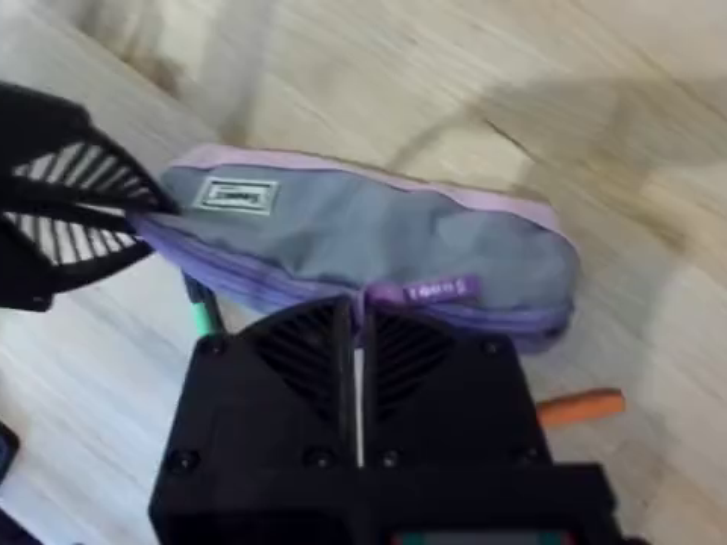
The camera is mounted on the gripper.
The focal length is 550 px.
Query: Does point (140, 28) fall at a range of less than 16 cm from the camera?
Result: no
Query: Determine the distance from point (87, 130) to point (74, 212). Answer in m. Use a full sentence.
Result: The real-world distance between point (87, 130) and point (74, 212) is approximately 0.041 m.
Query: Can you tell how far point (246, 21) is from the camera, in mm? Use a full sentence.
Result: In camera coordinates, point (246, 21) has a depth of 304 mm.
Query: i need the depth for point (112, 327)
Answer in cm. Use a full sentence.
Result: Relative to the camera, point (112, 327) sits at a depth of 37.3 cm.
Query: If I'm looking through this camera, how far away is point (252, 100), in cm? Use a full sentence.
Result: Measured from the camera, point (252, 100) is 31.4 cm away.
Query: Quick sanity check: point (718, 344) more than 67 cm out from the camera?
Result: no
